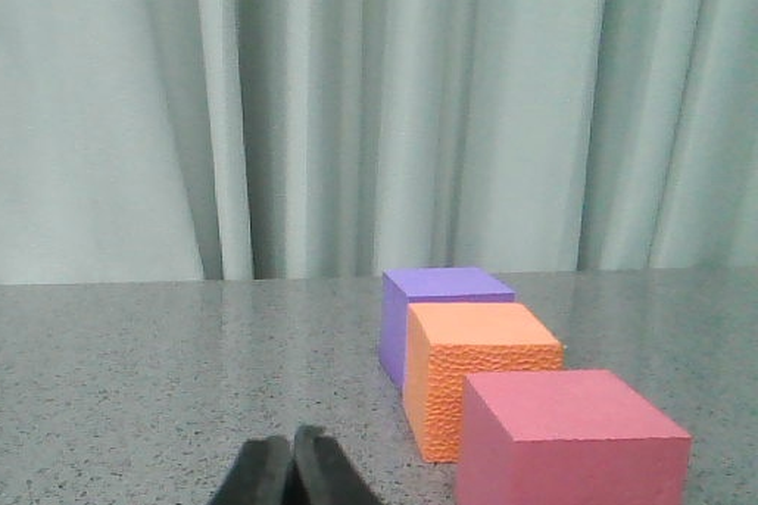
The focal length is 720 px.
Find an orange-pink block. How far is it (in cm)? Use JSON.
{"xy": [573, 464], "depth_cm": 24.0}
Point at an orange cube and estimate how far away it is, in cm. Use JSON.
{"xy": [455, 339], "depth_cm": 32.7}
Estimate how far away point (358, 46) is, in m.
0.638
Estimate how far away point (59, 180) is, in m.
0.632
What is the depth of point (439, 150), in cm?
66.7
